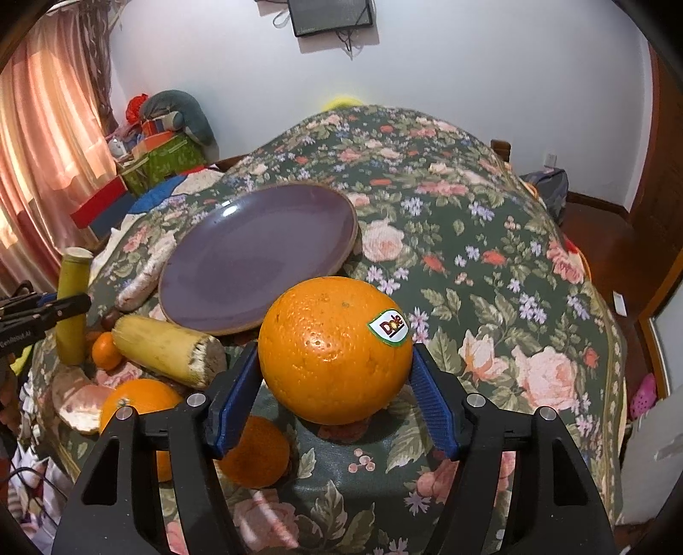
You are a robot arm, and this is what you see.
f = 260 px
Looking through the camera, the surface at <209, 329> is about 6.5 in away.
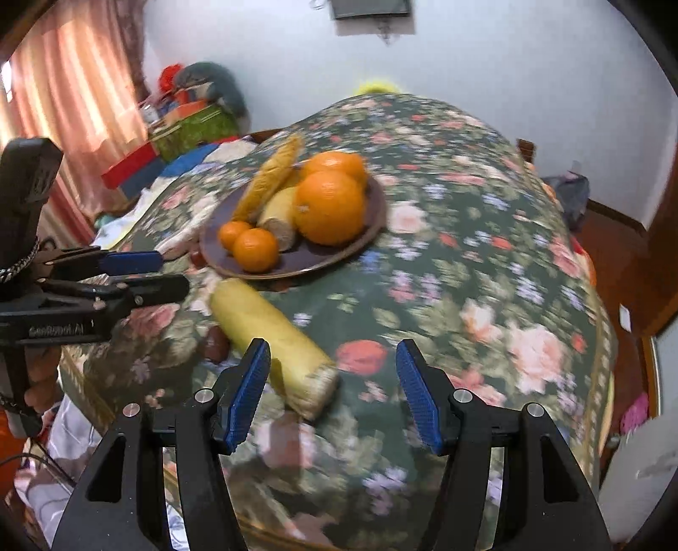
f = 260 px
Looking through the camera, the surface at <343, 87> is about 46.9 in away.
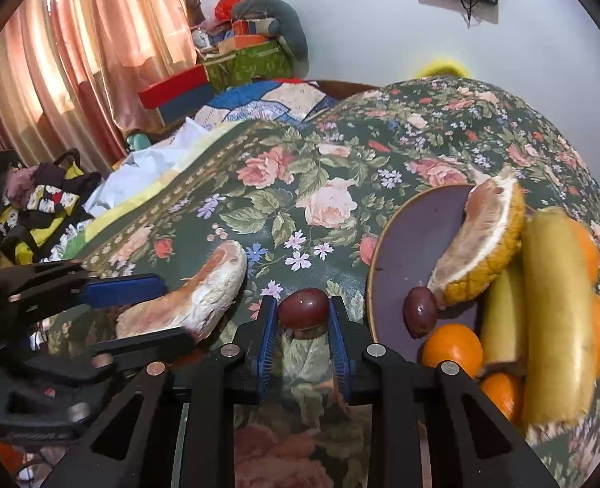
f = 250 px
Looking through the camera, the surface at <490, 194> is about 4.7 in away.
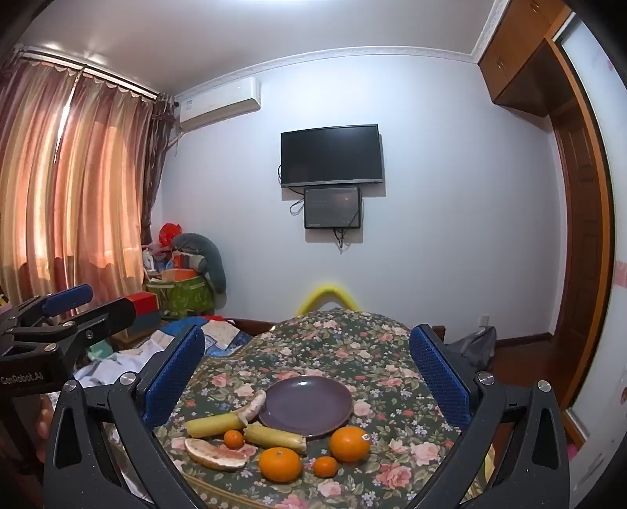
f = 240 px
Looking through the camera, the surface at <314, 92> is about 63.9 in away.
